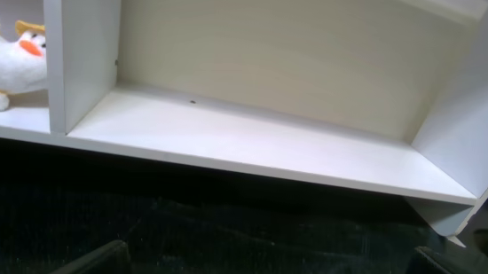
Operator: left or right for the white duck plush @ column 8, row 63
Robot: Left
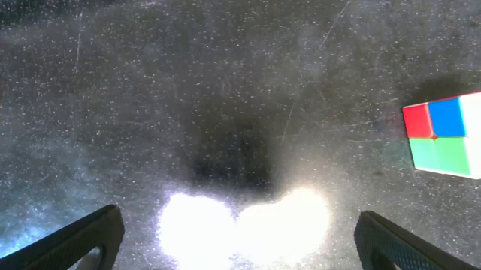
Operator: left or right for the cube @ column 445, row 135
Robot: Right
